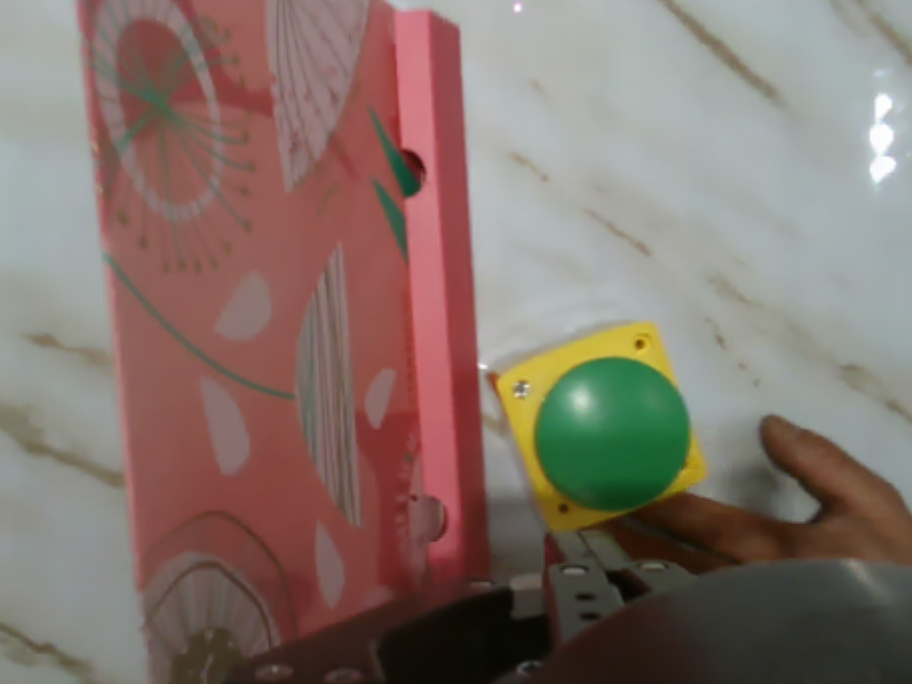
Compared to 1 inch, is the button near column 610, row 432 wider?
Yep.
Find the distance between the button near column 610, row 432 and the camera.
35.1 centimetres.
